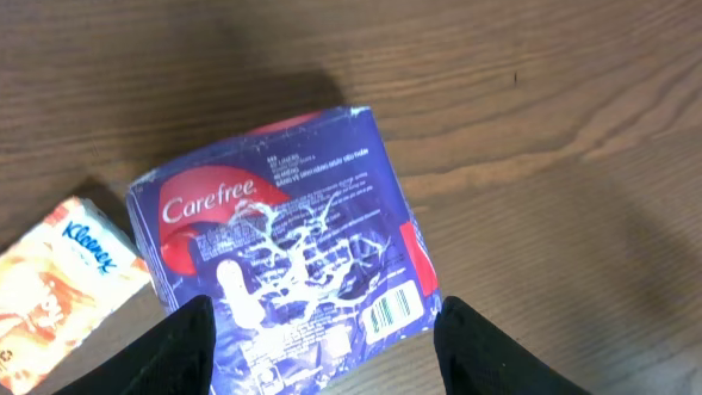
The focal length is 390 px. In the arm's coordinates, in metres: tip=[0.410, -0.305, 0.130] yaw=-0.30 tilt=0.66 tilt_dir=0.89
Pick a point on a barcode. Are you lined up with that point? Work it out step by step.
Barcode: at (393, 312)
Going straight down, the gripper lands at: (272, 285)
Gap right in the image ≈ 0.058 m
Gap up in the image ≈ -0.014 m
Image right, in the arm's axes = (cos(yaw), sin(yaw)) = (cos(-0.30), sin(-0.30)) = (0.955, -0.296)
Image up, in the arm's axes = (-sin(yaw), cos(yaw)) = (0.296, 0.955)
Move = gap right * image right + gap up * image up = 0.058 * (0.955, -0.296) + (-0.014) * (0.296, 0.955) = (0.051, -0.031) m
Goal = tip + move = (0.410, -0.305) + (0.051, -0.031) = (0.461, -0.336) m
Distance to move = sqrt(0.051^2 + (-0.031)^2) = 0.060 m
Lined up (within 0.02 m)? 0.060 >= 0.02, so no
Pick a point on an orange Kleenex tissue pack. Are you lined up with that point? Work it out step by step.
Orange Kleenex tissue pack: at (42, 294)
Going straight down, the gripper lands at: (272, 285)
Gap right in the image ≈ -0.097 m
Gap up in the image ≈ -0.006 m
Image right, in the arm's axes = (cos(yaw), sin(yaw)) = (cos(-0.30), sin(-0.30)) = (0.955, -0.296)
Image up, in the arm's axes = (-sin(yaw), cos(yaw)) = (0.296, 0.955)
Move = gap right * image right + gap up * image up = -0.097 * (0.955, -0.296) + (-0.006) * (0.296, 0.955) = (-0.094, 0.023) m
Goal = tip + move = (0.410, -0.305) + (-0.094, 0.023) = (0.316, -0.282) m
Distance to move = sqrt((-0.094)^2 + 0.023^2) = 0.097 m
Lined up (within 0.02 m)? 0.097 >= 0.02, so no
